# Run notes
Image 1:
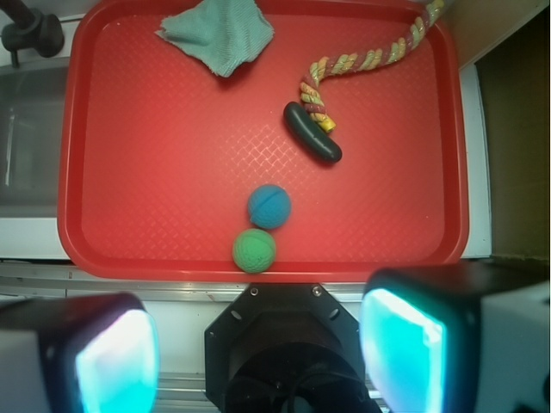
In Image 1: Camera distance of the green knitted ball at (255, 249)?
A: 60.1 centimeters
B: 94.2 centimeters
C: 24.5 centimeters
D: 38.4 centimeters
C
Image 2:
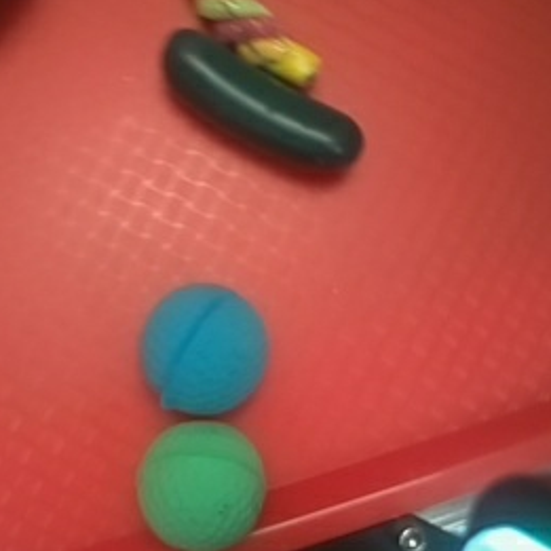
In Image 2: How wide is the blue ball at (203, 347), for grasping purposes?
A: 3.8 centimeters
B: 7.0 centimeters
A
